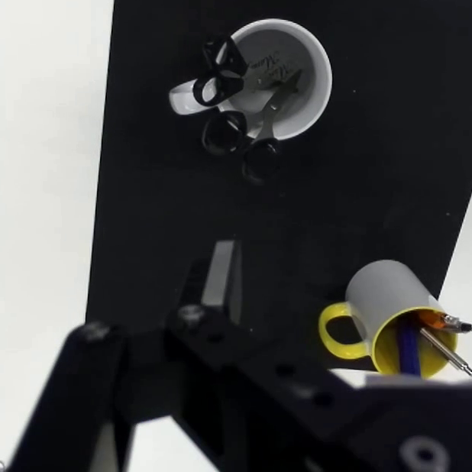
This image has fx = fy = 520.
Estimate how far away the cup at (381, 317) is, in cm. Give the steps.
True span ≈ 10.8 cm
Edge pixels: (345, 358), (417, 278)
Span in pixels = sqrt((417 - 345)^2 + (358 - 278)^2) = 108 px
Depth = focal length * true span / span in pixels = 520 * 10.8 / 108 = 52.0 cm
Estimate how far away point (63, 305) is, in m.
0.531
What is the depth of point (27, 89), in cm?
46.2
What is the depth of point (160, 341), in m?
0.117
